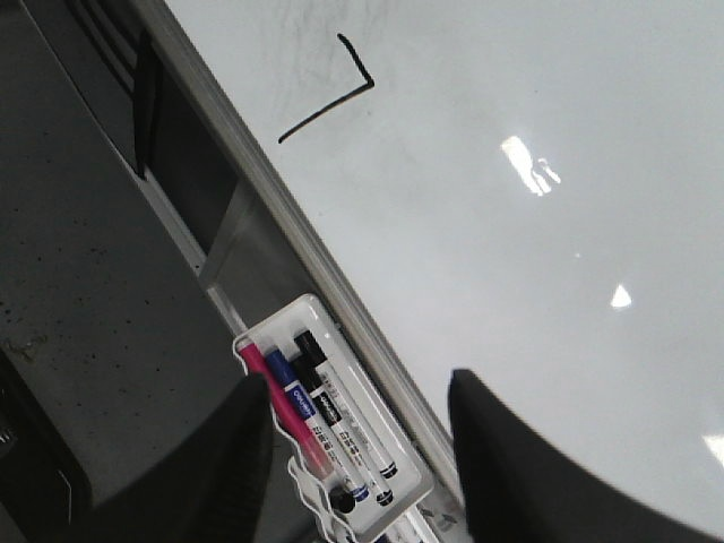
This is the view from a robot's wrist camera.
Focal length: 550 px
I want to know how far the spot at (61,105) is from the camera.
Its depth is about 1138 millimeters.

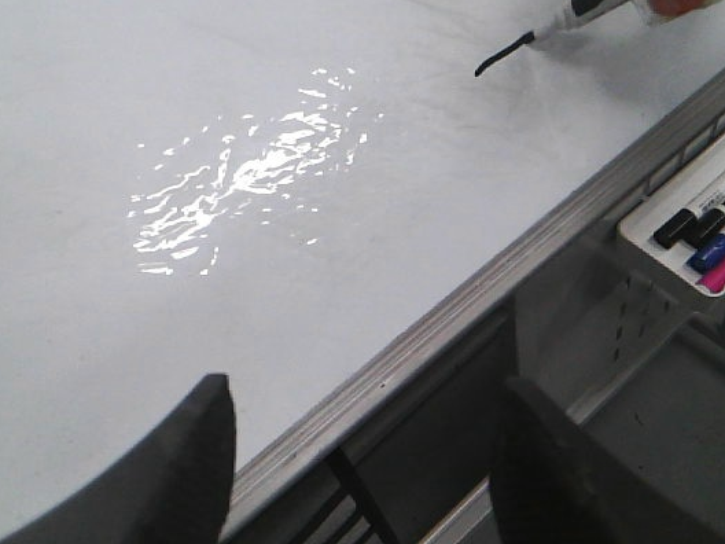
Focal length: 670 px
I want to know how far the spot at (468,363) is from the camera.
Its depth is about 467 millimeters.

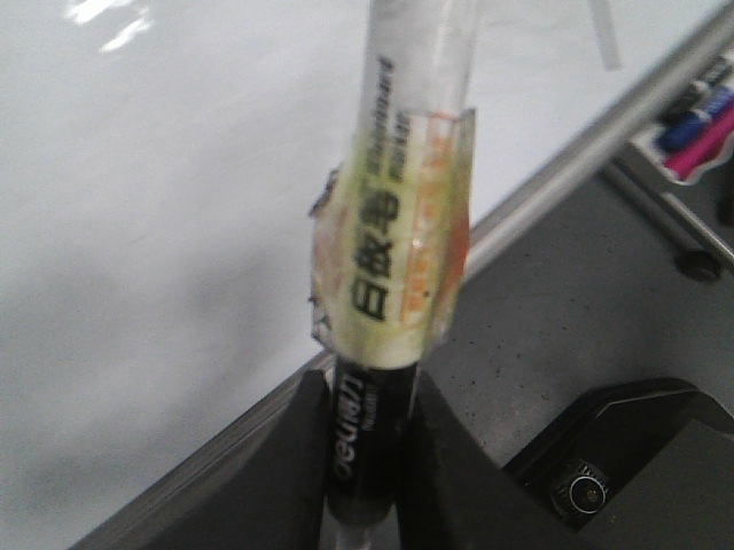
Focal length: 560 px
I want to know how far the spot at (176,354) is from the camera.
Its depth is about 186 millimeters.

